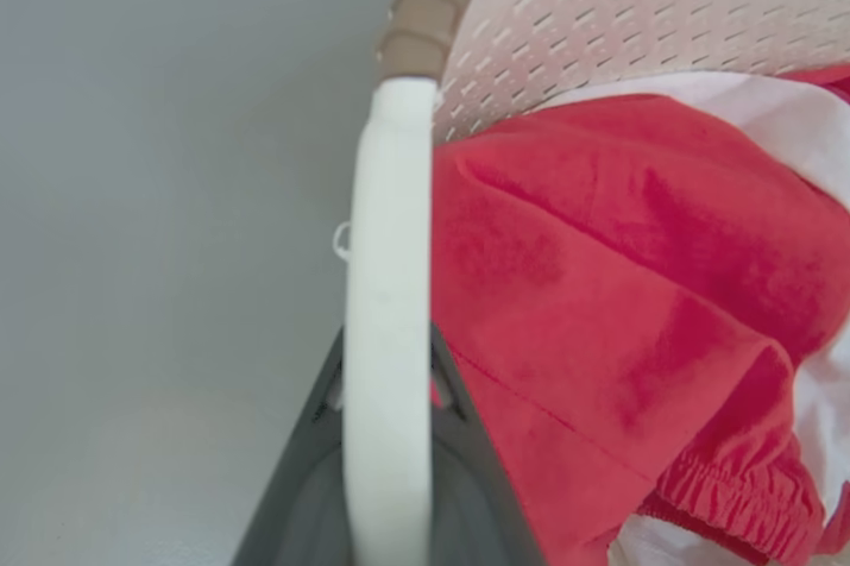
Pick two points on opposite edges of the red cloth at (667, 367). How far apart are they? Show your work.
True size ≈ 12.4 cm
Edges: (619, 98), (695, 518)
Apparent size = √((695 - 619)² + (518 - 98)²) = 427 px
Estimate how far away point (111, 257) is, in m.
0.20
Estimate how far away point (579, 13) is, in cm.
14.7
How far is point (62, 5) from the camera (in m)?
0.20
